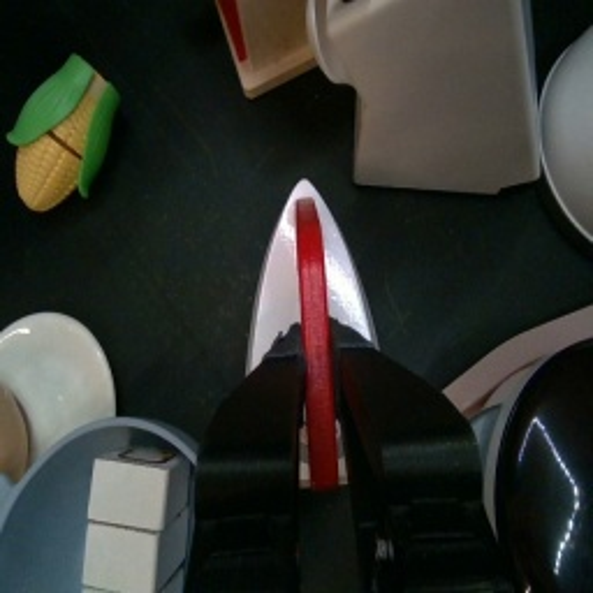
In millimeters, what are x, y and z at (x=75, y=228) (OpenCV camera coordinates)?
(-174, -39, 281)

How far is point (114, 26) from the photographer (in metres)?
0.312

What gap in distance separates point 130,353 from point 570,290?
0.995ft

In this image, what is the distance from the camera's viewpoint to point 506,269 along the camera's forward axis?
9.47 inches

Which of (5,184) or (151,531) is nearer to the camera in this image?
(151,531)

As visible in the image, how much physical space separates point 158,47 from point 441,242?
258 mm

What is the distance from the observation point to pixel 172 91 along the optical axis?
0.968ft

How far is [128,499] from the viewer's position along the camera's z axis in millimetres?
207

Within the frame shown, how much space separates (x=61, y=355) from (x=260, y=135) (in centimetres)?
19.4

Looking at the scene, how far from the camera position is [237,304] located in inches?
10.23

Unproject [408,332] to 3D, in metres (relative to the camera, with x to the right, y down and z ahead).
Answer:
(0.074, 0.019, 0.243)

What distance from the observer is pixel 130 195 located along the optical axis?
0.926 feet

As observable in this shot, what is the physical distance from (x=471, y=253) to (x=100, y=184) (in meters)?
0.281

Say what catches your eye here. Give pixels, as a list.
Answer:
- iron (309, 281)

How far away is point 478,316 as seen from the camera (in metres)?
0.238

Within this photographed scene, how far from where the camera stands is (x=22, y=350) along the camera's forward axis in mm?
271

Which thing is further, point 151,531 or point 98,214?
point 98,214
